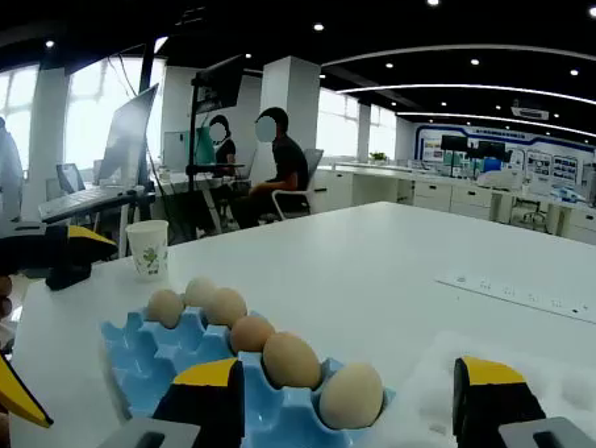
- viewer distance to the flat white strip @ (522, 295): 12.3 inches
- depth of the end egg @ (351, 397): 5.7 inches
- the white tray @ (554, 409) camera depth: 3.7 inches
